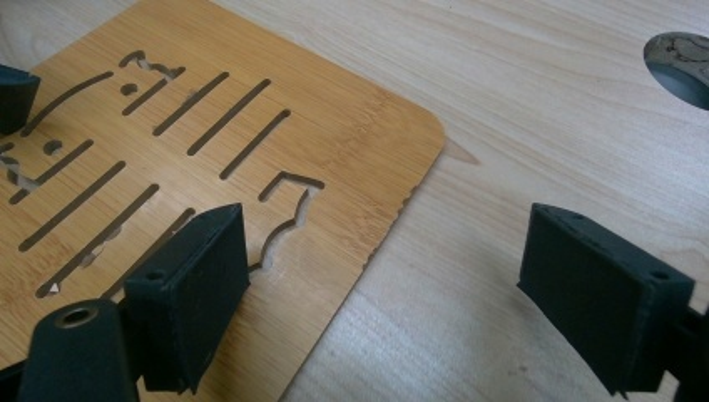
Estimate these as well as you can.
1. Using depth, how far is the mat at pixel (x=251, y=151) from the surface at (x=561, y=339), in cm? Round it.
about 11 centimetres
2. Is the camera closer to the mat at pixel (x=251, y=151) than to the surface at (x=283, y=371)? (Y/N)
N
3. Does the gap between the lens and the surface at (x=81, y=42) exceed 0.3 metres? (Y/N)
N
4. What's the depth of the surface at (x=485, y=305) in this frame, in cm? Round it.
about 10 centimetres
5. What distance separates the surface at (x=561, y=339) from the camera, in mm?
about 101 millimetres
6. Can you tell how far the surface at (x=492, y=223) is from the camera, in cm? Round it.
about 12 centimetres
